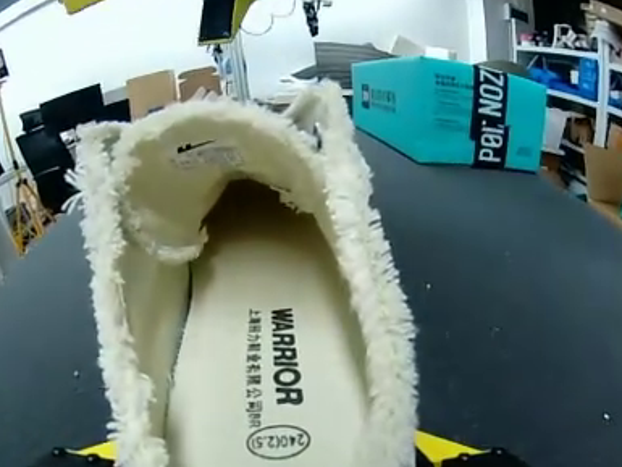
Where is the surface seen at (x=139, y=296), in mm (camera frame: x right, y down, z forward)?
(-50, 17, 88)

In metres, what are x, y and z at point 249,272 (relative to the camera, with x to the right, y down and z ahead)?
(-0.025, 0.016, 0.137)

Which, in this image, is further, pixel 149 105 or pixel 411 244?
pixel 149 105

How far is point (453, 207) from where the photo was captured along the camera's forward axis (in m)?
0.29

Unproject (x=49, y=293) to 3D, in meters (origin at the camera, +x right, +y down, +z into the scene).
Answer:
(-0.194, 0.034, 0.195)

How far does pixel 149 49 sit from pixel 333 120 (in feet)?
11.29

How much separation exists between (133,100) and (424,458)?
6.372ft

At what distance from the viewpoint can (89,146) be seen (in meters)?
0.09

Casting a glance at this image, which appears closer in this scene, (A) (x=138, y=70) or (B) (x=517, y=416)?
(B) (x=517, y=416)

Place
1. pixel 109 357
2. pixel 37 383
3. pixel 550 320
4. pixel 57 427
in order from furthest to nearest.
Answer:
pixel 550 320 → pixel 37 383 → pixel 57 427 → pixel 109 357

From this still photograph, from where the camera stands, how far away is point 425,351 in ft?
0.45

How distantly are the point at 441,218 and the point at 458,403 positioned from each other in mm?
183

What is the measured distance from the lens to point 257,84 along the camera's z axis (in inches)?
111.28

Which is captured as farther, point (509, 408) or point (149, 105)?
point (149, 105)

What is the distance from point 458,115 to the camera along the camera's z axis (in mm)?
398

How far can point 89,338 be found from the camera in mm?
150

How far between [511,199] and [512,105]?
17.5cm

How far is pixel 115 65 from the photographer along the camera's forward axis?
8.574ft

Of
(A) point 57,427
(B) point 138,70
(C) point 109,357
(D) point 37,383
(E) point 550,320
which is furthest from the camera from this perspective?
(B) point 138,70

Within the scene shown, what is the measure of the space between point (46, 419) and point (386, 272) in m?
0.15

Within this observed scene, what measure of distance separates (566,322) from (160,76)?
1.91m

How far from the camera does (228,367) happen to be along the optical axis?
0.318 feet

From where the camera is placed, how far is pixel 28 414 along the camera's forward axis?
10.0cm
